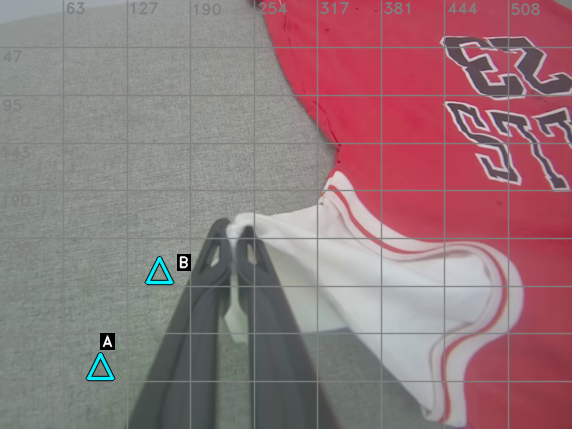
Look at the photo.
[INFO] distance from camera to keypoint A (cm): 13
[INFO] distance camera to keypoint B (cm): 15
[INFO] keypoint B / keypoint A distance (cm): 5
